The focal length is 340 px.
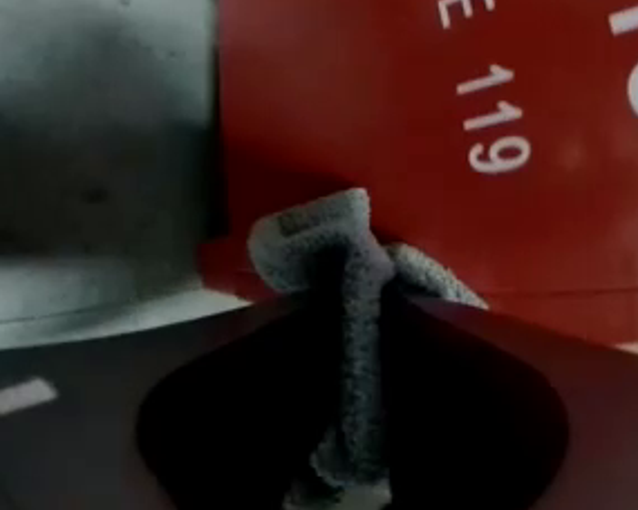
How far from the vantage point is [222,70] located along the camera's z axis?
175mm

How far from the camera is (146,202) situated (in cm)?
19.6

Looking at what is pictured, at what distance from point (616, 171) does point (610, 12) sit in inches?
1.67

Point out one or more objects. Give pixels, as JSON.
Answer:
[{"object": "cloth", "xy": [363, 336]}]

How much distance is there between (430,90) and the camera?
0.306ft

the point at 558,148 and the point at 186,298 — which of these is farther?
the point at 186,298

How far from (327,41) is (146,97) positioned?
5.15 inches

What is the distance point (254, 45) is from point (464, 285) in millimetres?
148

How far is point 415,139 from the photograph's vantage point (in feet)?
0.336

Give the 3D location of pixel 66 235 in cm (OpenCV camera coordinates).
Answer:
(-13.4, -0.1, 16.8)

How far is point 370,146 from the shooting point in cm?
11.6

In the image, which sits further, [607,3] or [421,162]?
[421,162]

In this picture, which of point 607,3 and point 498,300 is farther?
point 498,300

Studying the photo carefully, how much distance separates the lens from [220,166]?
224 millimetres

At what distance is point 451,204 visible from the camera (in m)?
0.100

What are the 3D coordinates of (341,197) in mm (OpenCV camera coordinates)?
(8, -20, 124)

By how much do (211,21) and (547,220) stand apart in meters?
0.246

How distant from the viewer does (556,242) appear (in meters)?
0.081
